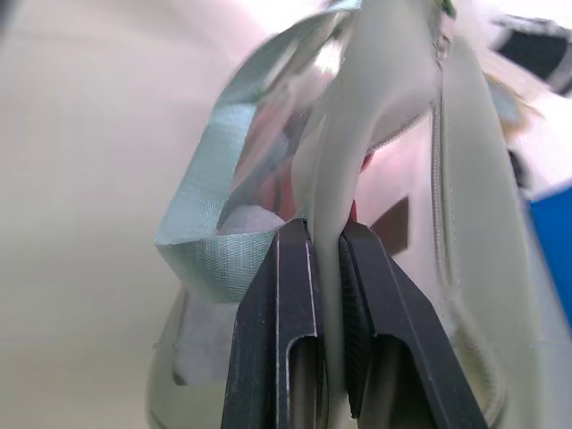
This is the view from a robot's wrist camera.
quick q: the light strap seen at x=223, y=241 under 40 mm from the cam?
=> No.
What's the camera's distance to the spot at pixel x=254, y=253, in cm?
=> About 10 cm.
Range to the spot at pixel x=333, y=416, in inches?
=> About 3 in.
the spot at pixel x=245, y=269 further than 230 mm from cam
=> No.
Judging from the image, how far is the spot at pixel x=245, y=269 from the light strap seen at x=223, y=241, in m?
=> About 0.01 m.
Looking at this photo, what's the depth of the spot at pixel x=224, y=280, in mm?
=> About 105 mm.
